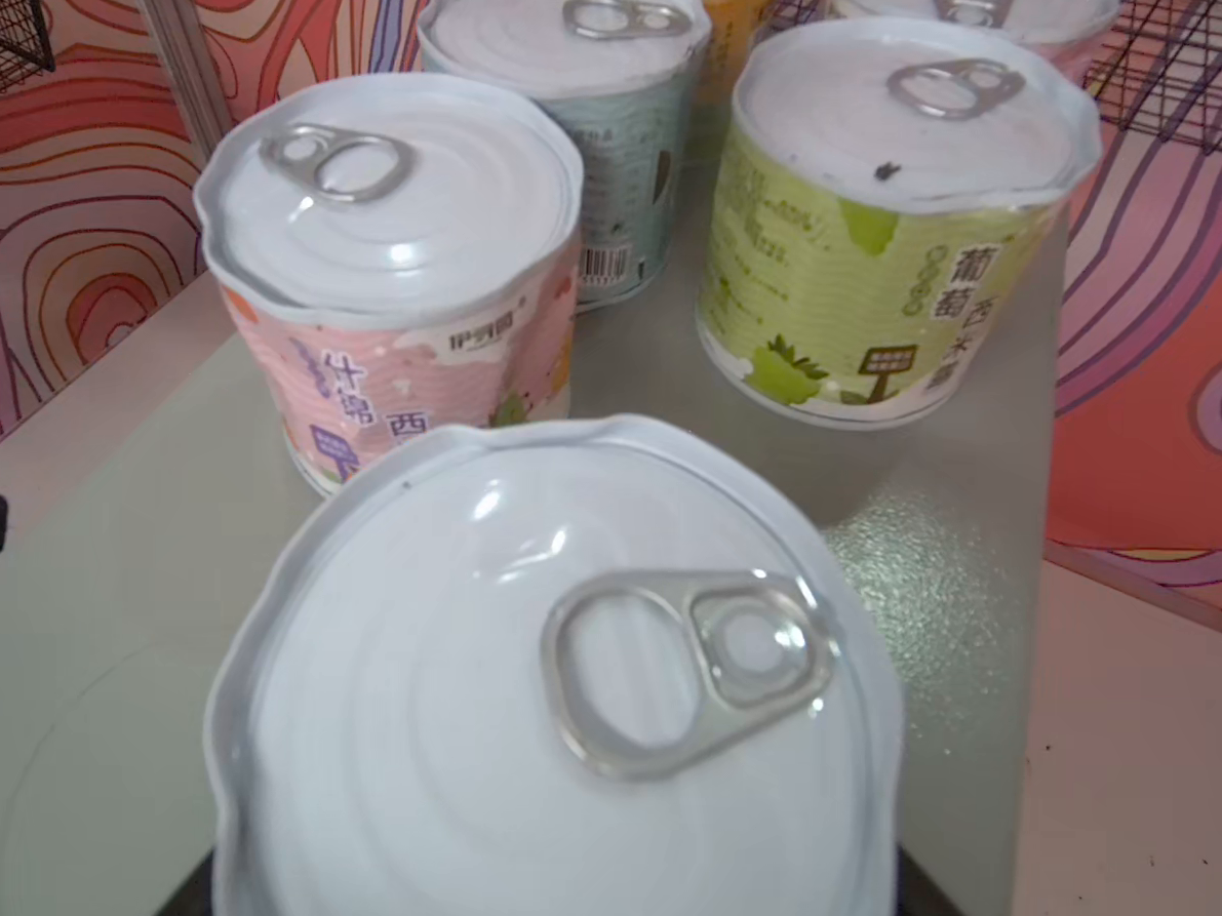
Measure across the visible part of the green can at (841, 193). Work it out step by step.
True size ~ 6.9 cm
Opposite edges: (732, 125), (1008, 297)
Size in pixels = sqrt((1008 - 732)**2 + (297 - 125)**2) = 325 px
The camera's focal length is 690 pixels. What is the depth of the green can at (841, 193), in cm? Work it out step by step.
Distance from the camera = focal length * true size / size in pixels = 690 * 6.9 / 325 = 14.6 cm
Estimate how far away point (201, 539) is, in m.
0.16
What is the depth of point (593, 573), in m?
0.08
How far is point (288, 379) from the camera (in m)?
0.14
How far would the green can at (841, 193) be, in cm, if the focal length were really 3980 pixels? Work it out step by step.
Distance from the camera = focal length * true size / size in pixels = 3980 * 6.9 / 325 = 84.5 cm
